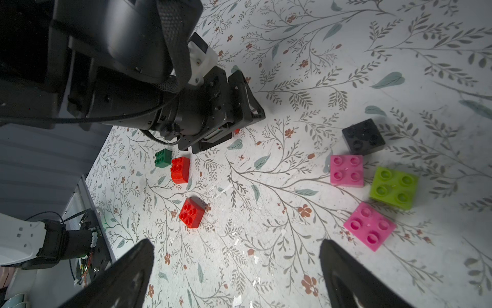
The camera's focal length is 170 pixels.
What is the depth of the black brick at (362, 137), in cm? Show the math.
Real span ~ 3.5 cm
Opposite edges: (357, 123), (369, 153)
Span in pixels = sqrt((369 - 357)**2 + (153 - 123)**2) = 32 px
Depth = focal length * real span / span in pixels = 170 * 3.5 / 32 = 18.6 cm
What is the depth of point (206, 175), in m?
0.328
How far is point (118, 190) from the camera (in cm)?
48.8
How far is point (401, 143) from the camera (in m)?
0.190
